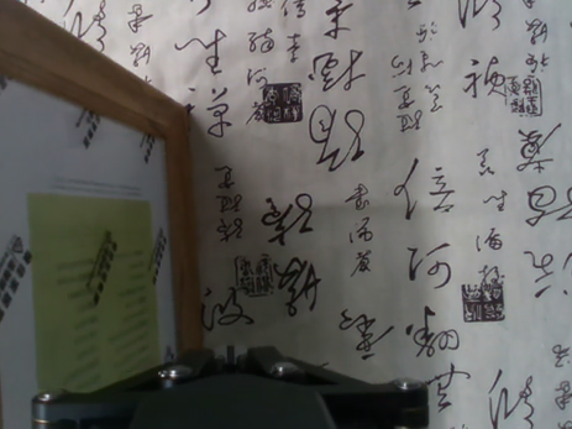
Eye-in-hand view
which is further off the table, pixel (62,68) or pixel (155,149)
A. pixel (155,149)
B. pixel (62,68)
B.
